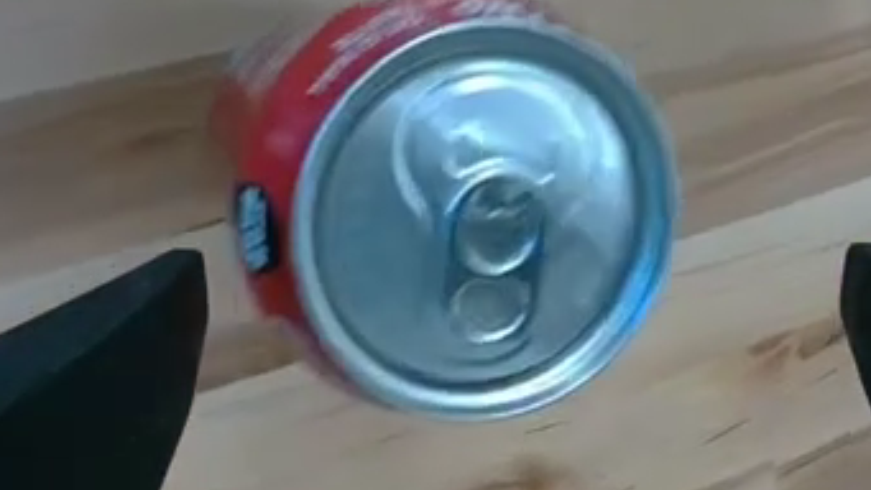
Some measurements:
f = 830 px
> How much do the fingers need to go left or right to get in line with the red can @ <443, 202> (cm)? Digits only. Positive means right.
-1.1
